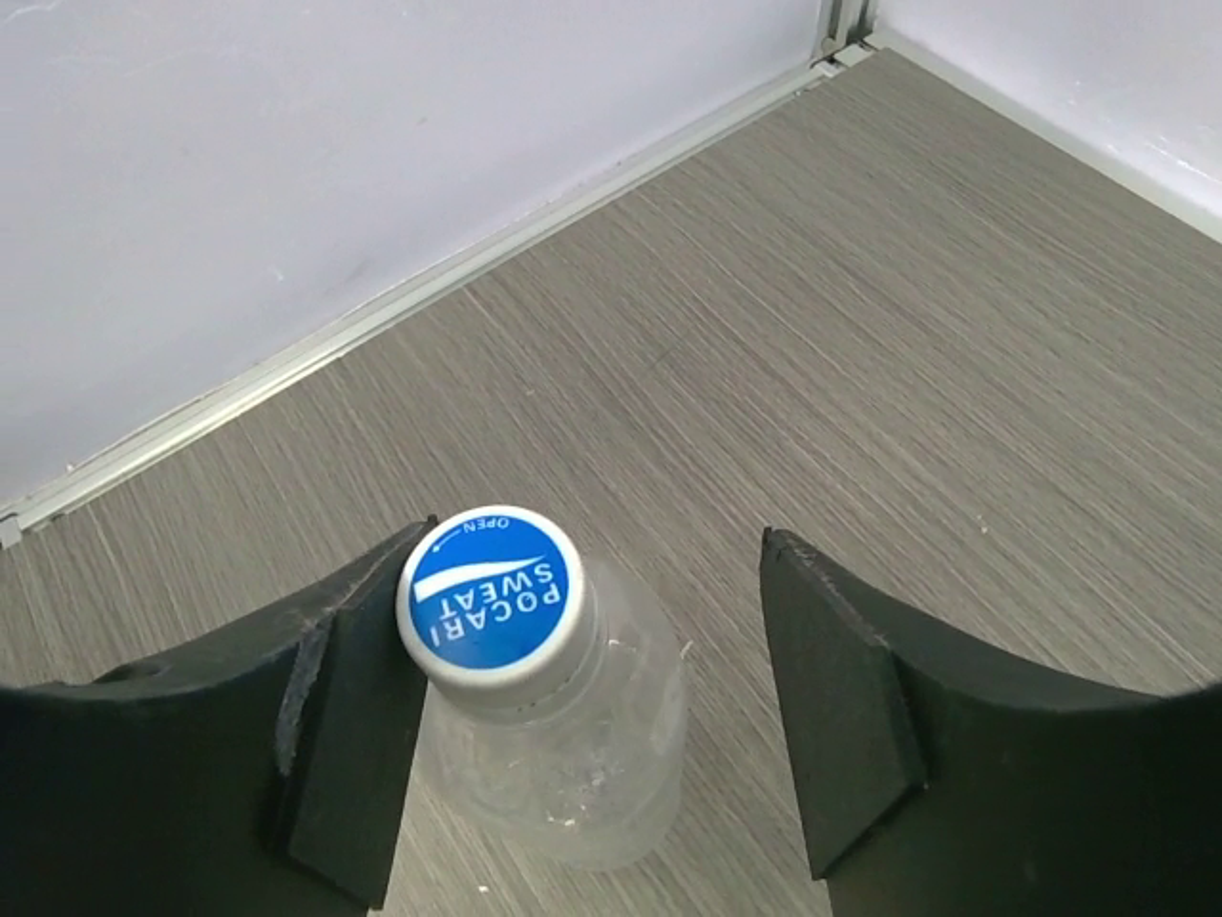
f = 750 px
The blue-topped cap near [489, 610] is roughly 2.8 centimeters across.
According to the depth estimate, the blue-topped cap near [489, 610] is 11.1 centimeters from the camera.
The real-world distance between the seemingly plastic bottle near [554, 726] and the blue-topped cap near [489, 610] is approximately 3.0 centimeters.
